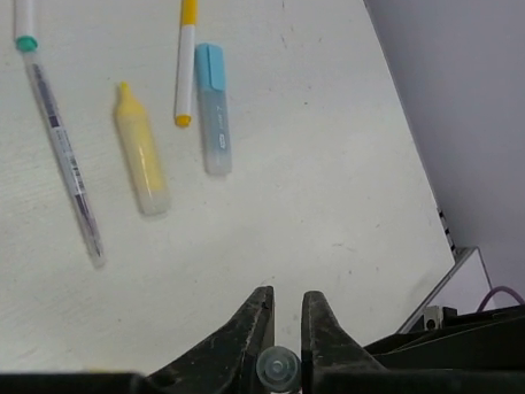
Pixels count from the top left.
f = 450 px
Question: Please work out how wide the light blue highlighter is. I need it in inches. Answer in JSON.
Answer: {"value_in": 1.0}

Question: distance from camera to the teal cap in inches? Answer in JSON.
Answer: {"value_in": 11.9}

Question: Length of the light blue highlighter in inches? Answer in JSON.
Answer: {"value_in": 4.7}

